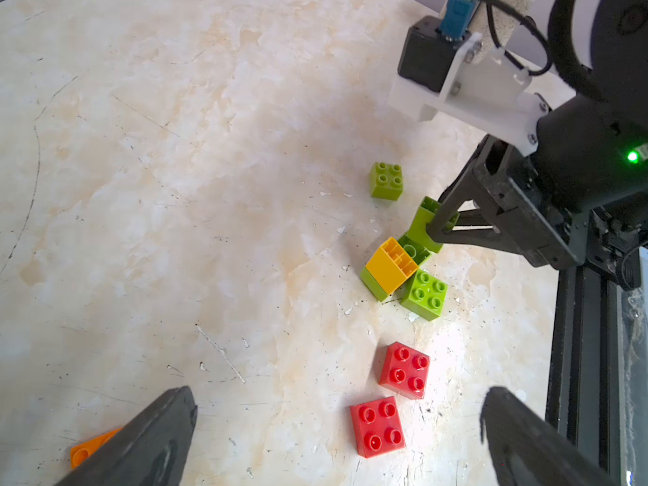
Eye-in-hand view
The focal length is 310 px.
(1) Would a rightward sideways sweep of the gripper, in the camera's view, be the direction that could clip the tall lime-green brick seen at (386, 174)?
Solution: Yes.
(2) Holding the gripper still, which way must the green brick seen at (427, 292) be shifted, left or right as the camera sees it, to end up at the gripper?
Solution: Left.
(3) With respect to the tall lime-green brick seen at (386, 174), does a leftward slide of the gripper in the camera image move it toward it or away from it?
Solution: Away from it.
